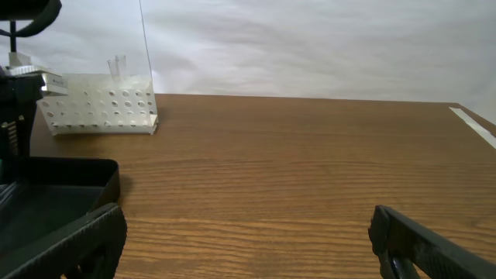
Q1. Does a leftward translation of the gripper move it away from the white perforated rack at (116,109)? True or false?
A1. False

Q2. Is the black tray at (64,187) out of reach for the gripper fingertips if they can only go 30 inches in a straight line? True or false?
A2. False

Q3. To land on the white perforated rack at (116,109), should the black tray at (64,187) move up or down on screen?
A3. Up

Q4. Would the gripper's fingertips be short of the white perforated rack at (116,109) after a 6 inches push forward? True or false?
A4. True

